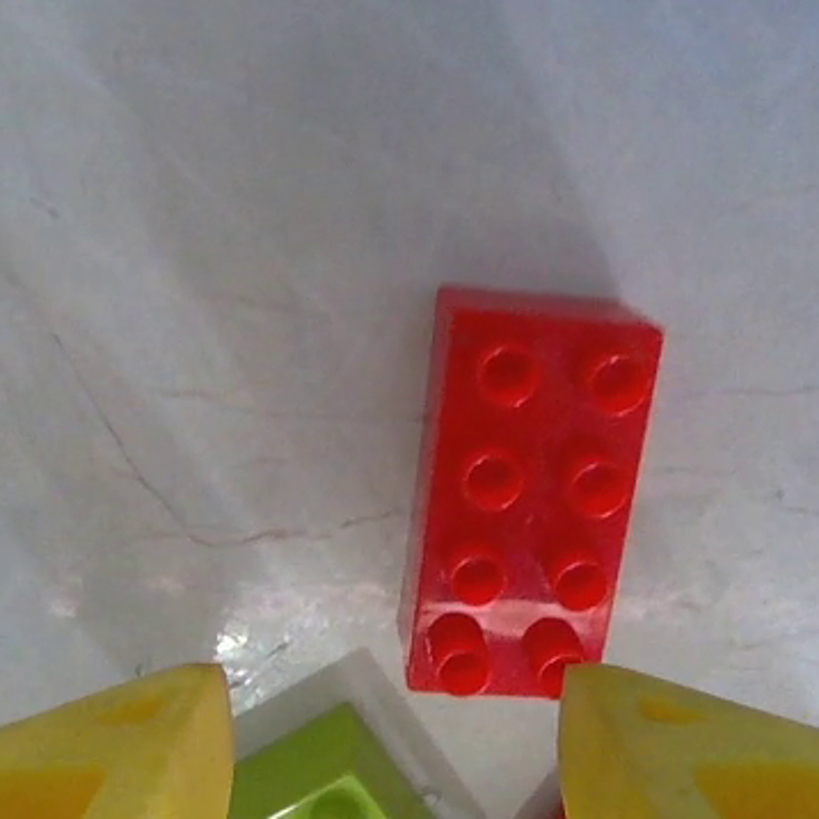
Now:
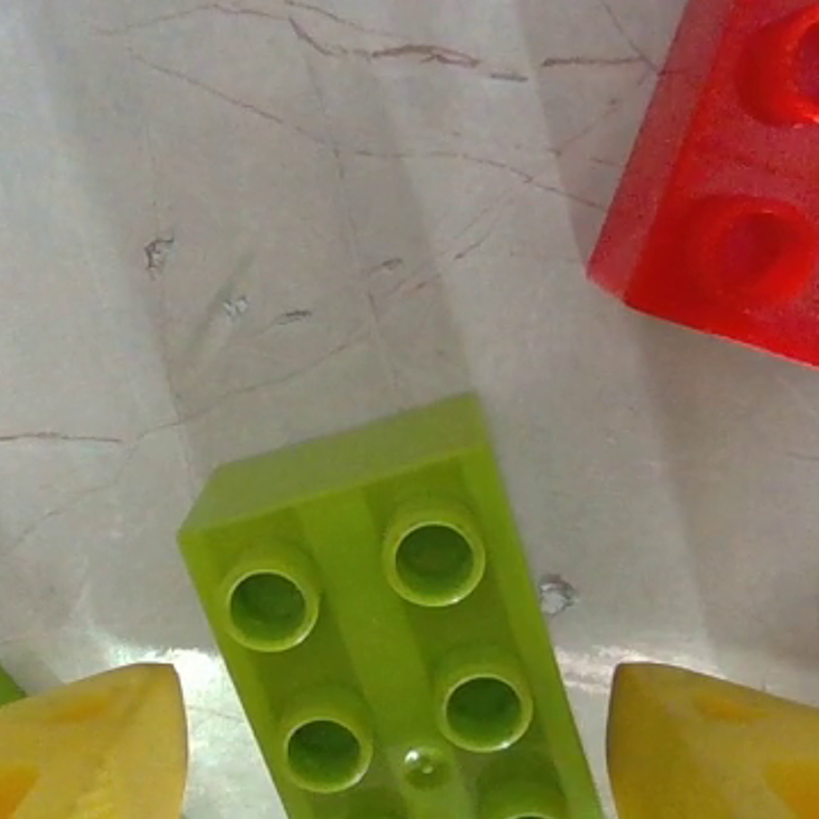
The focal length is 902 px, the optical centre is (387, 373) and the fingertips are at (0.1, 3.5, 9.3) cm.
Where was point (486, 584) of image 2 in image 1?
out of view
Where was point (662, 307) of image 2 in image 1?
[426, 686]
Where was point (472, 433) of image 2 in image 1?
[345, 758]
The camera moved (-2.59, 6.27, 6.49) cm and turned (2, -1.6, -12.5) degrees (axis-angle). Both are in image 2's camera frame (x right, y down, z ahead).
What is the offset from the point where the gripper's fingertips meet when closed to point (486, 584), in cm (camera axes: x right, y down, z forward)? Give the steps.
Same point in image 1: out of view, so can't triangulate
Estimated depth ≈ 8.6 cm
Right of the camera = (x − centre x) × depth ÷ focal length = (486 − 387) × 8.6 ÷ 902 = 0.9 cm
Down from the camera = (y − centre y) × depth ÷ focal length = (584 − 373) × 8.6 ÷ 902 = 2.0 cm
From the fingertips = (right, down, depth) − fingertips = (0.9, 2.0, 8.6) − (0.1, 3.5, 9.3) = (0.8, -1.5, -0.7) cm
Between the fingers? maybe
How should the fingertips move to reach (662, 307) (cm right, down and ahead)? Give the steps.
Same point in image 1: (426, 686)
Lens distortion: small
Without the rotation = (426, 686) rotated by (-2, 1.6, 12.5) degrees = (379, 725)
Shift in y = 725 − 307 = 418 px
Pixels from centre = 725 − 373 = 352 px
Depth = (focal length × move down − pixels from centre × move ahead) ÷ shift = (902 × 6.27 − 352 × 6.49) ÷ 418 = (5655.54 − 2284.48) ÷ 418 = 3371.06 ÷ 418 = 8.1 cm
Right of the camera = (x − centre x) × depth ÷ focal length = (662 − 387) × 8.1 ÷ 902 = 2.5 cm
Down from the camera = (y − centre y) × depth ÷ focal length = (307 − 373) × 8.1 ÷ 902 = -0.6 cm
From the fingertips = (right, down, depth) − fingertips = (2.5, -0.6, 8.1) − (0.1, 3.5, 9.3) = (2.4, -4.1, -1.2) cm
Between the fingers? no
